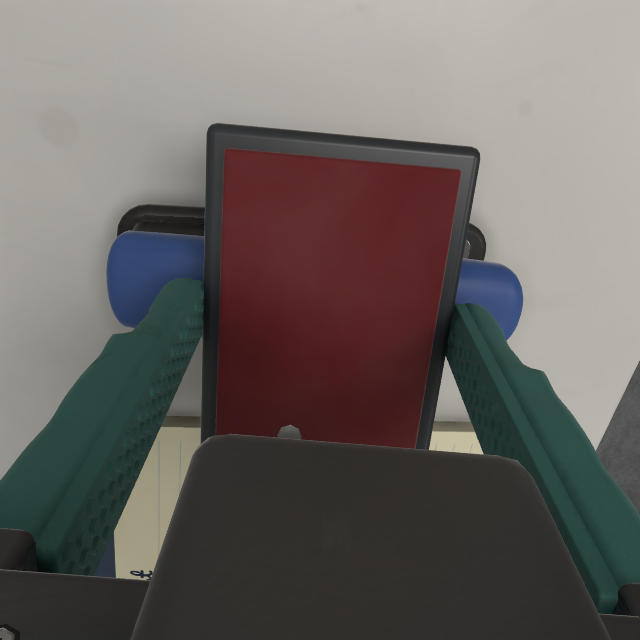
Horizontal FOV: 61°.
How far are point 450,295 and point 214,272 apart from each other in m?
0.069

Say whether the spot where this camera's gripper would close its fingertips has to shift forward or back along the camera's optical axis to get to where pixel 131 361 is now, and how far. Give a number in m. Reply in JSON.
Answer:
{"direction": "back", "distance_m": 0.051}

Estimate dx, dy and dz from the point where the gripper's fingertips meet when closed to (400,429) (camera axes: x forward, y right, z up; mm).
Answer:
(3, 23, -36)

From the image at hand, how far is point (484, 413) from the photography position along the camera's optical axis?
5.11 inches

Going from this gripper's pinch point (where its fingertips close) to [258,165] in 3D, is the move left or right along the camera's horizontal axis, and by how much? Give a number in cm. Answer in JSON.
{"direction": "left", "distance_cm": 1.9}

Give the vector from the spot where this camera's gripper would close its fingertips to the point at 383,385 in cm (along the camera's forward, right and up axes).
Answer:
(-0.2, 1.7, -2.1)

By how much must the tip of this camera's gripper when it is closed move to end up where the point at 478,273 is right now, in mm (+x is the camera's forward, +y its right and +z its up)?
(11, 50, 14)

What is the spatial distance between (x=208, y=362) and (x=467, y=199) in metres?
0.089

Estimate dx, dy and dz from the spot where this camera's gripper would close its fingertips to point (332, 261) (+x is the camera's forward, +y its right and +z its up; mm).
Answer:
(-15, 1, 15)

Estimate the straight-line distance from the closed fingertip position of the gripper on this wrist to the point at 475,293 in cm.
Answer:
5.1

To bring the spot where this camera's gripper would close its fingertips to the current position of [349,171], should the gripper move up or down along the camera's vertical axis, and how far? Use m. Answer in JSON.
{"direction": "up", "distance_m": 0.038}

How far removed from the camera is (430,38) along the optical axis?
0.199m

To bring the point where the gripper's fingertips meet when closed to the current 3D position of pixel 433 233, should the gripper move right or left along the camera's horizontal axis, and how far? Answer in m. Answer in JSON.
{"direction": "right", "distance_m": 0.029}

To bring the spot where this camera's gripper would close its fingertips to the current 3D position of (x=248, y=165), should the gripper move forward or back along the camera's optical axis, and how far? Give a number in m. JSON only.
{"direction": "back", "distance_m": 0.023}

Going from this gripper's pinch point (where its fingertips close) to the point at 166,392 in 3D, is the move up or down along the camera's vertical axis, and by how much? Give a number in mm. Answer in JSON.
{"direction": "down", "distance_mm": 18}

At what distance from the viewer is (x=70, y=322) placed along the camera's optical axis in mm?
226

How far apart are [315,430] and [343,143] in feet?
0.283

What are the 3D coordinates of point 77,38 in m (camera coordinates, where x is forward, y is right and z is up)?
(0.184, -0.082, 0.095)

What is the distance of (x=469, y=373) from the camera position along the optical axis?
0.144m

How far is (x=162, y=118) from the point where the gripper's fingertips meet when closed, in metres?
0.098
